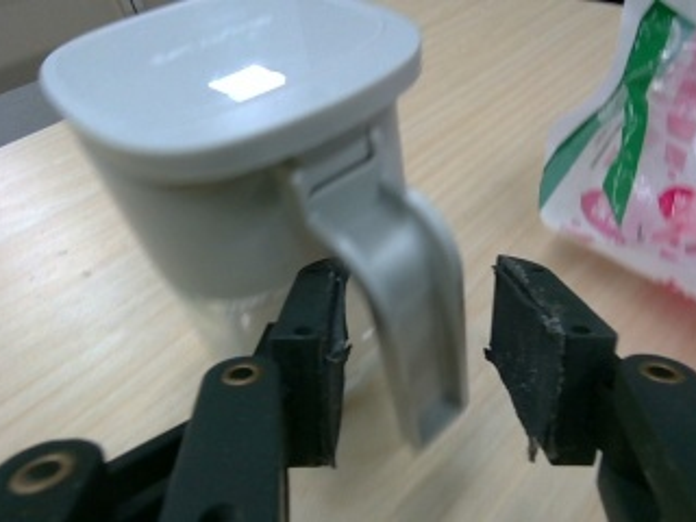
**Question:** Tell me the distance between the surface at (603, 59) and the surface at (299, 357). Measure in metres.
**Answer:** 0.363 metres

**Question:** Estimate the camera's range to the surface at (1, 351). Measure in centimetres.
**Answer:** 21.4 centimetres

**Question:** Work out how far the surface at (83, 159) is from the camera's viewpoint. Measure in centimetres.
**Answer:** 32.6 centimetres

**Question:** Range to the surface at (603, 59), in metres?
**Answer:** 0.333 metres

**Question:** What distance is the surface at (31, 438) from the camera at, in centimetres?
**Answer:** 18.1 centimetres

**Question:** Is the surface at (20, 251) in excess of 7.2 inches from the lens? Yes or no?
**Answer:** yes

